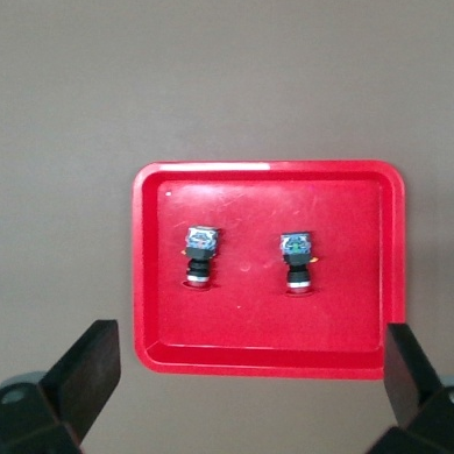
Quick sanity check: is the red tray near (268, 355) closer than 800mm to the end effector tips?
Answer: Yep
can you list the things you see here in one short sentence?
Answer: there's a red tray with two small dark parts with bluish tops on it, a plain grey surface, and two black gripper fingers at the bottom.
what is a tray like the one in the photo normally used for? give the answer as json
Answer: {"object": "tray", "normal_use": "holding or carrying items"}
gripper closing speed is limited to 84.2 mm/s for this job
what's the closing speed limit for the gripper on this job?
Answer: the gripper's closing speed is limited to 84.2 mm/s.
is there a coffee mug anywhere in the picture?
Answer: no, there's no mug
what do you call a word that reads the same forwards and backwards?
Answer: a palindrome
